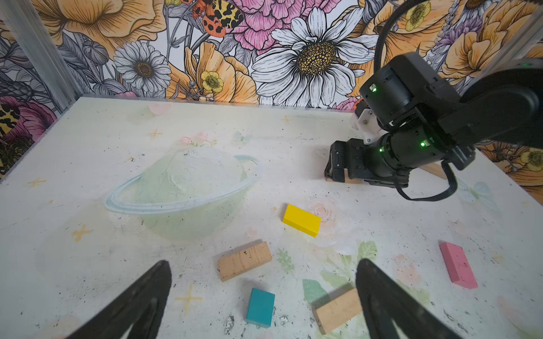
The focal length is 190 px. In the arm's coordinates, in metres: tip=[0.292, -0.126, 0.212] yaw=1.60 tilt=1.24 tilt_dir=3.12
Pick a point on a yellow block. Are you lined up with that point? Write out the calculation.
Yellow block: pixel (300, 219)
Going straight down, the gripper lands at: (240, 327)
Gap right in the picture ≈ 0.091 m
Gap up in the picture ≈ 0.132 m
Picture right, in the arm's axes = (cos(yaw), sin(yaw)) = (cos(1.60), sin(1.60)) = (-0.029, 1.000)
Picture up, in the arm's axes = (-sin(yaw), cos(yaw)) = (-1.000, -0.029)
Move = gap right × picture right + gap up × picture up = 0.091 × (-0.029, 1.000) + 0.132 × (-1.000, -0.029) = (-0.135, 0.087) m
Target = tip + move = (0.292, -0.126) + (-0.135, 0.087) = (0.157, -0.039) m
Distance to move = √((-0.135)² + 0.087²) = 0.161 m
Lined up (within 0.02 m)? 0.161 ≥ 0.02, so no
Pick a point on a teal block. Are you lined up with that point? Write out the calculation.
Teal block: pixel (261, 302)
Going straight down, the gripper lands at: (240, 327)
Gap right in the picture ≈ 0.022 m
Gap up in the picture ≈ 0.018 m
Picture right, in the arm's axes = (cos(yaw), sin(yaw)) = (cos(1.60), sin(1.60)) = (-0.029, 1.000)
Picture up, in the arm's axes = (-sin(yaw), cos(yaw)) = (-1.000, -0.029)
Move = gap right × picture right + gap up × picture up = 0.022 × (-0.029, 1.000) + 0.018 × (-1.000, -0.029) = (-0.019, 0.021) m
Target = tip + move = (0.292, -0.126) + (-0.019, 0.021) = (0.273, -0.105) m
Distance to move = √((-0.019)² + 0.021²) = 0.028 m
Lined up (within 0.02 m)? 0.028 ≥ 0.02, so no
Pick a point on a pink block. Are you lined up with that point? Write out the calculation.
Pink block: pixel (459, 269)
Going straight down, the gripper lands at: (240, 327)
Gap right in the picture ≈ 0.345 m
Gap up in the picture ≈ 0.067 m
Picture right, in the arm's axes = (cos(yaw), sin(yaw)) = (cos(1.60), sin(1.60)) = (-0.029, 1.000)
Picture up, in the arm's axes = (-sin(yaw), cos(yaw)) = (-1.000, -0.029)
Move = gap right × picture right + gap up × picture up = 0.345 × (-0.029, 1.000) + 0.067 × (-1.000, -0.029) = (-0.077, 0.343) m
Target = tip + move = (0.292, -0.126) + (-0.077, 0.343) = (0.215, 0.217) m
Distance to move = √((-0.077)² + 0.343²) = 0.352 m
Lined up (within 0.02 m)? 0.352 ≥ 0.02, so no
